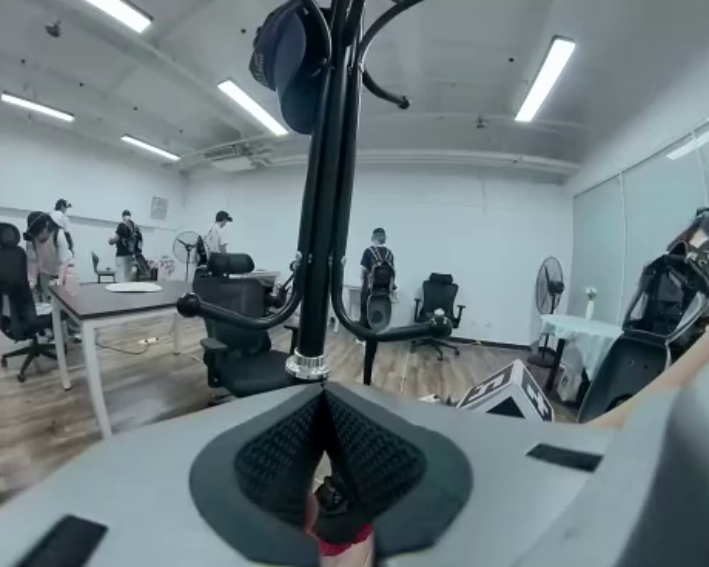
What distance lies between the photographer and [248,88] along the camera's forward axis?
2476mm

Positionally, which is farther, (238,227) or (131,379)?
(238,227)

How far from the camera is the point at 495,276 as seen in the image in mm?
3450

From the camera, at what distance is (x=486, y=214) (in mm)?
3432

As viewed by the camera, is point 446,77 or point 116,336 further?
point 446,77

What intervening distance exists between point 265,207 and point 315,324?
181.99 inches

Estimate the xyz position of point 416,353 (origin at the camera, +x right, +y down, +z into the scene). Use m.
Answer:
(0.868, 0.971, 3.159)

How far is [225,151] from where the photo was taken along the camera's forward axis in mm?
3655

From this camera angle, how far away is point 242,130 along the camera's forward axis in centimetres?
340.3

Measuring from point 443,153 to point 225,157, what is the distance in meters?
4.021

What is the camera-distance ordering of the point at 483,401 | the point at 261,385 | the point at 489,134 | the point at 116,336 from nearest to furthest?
the point at 483,401
the point at 261,385
the point at 116,336
the point at 489,134

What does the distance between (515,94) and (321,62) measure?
13.334 feet

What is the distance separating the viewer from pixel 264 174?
424.8 centimetres

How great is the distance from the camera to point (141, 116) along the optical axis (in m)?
2.538

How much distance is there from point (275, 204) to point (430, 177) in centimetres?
291.1

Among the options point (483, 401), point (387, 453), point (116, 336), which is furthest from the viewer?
point (116, 336)

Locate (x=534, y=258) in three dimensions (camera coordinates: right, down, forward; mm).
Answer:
(2899, -360, 3304)

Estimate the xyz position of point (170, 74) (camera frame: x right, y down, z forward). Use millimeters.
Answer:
(-2501, -2910, 1890)

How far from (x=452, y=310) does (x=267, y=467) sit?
356.2 cm

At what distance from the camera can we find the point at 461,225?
11.560ft

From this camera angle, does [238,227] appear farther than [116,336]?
Yes

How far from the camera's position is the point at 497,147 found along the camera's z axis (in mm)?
3003

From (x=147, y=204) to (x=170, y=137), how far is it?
1617 mm
